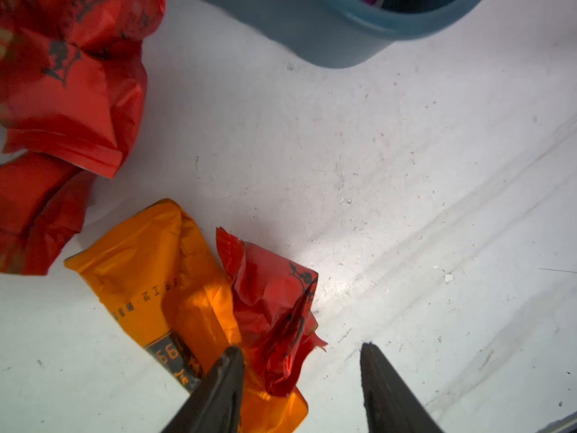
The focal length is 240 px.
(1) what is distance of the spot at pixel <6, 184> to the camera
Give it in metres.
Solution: 0.081 metres.
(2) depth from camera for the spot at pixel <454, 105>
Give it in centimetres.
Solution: 15.5 centimetres.
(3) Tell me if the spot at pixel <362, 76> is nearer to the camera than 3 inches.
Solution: No.
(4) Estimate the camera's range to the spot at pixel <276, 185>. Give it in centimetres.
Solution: 13.6 centimetres.
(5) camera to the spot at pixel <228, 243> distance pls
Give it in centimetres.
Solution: 12.1 centimetres.
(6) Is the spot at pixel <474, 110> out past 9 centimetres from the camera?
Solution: Yes.
